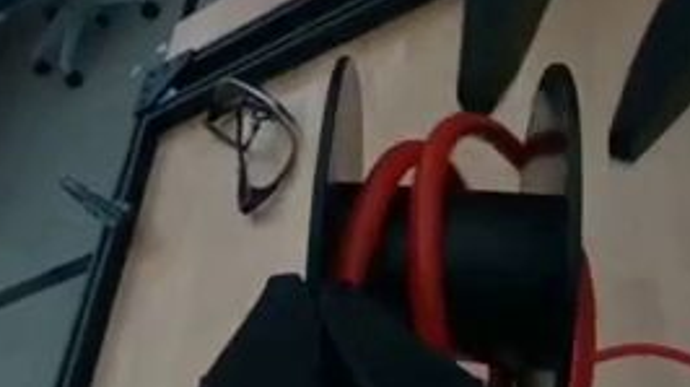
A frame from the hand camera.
**How far off is pixel 6,201 from whoever took this picture?
1. 1817.8 centimetres
2. 966.1 centimetres
3. 513.4 centimetres
4. 272.9 centimetres**
4

**Do you think pixel 392,323 or pixel 312,128 is closer to the camera?
1. pixel 392,323
2. pixel 312,128**
1

**closest to cam between pixel 237,22 and pixel 639,268?
1. pixel 237,22
2. pixel 639,268**
2

**How far does the camera sit from pixel 571,222?
1. 6.0 centimetres
2. 3.0 centimetres
3. 1.5 centimetres
4. 12.2 centimetres**
4

**distance from camera to pixel 346,32?
1. 115.0 centimetres
2. 198.2 centimetres
3. 66.7 centimetres**
3

**Compute the norm of the vector from pixel 392,323 to pixel 6,201.
1. 622.9 centimetres
2. 287.7 centimetres
3. 1349.0 centimetres**
2

